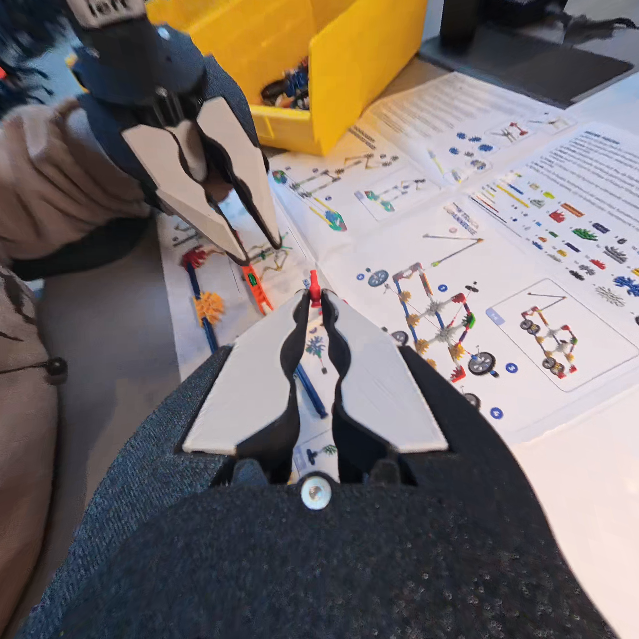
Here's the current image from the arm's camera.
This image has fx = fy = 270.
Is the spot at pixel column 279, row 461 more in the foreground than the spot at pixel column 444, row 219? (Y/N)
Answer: Y
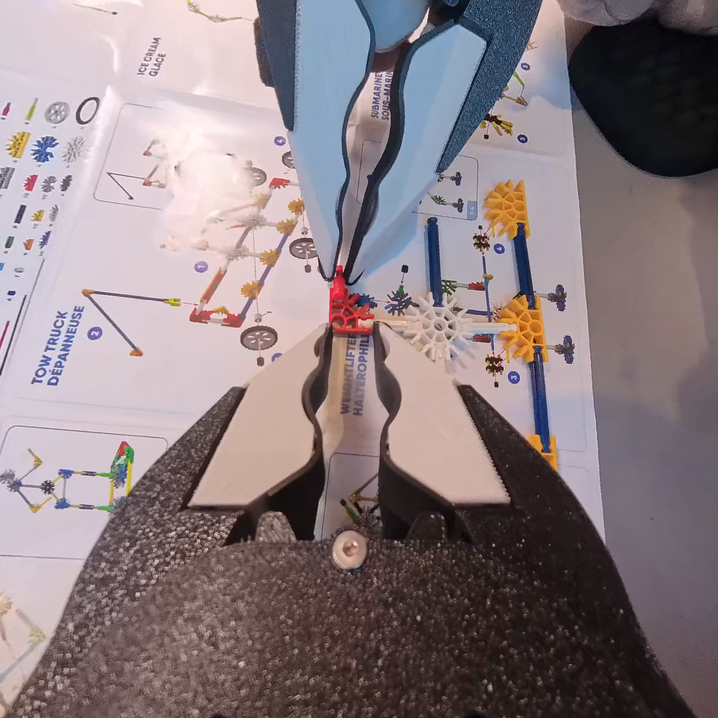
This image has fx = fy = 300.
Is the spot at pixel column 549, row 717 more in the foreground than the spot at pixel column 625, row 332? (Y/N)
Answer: Y
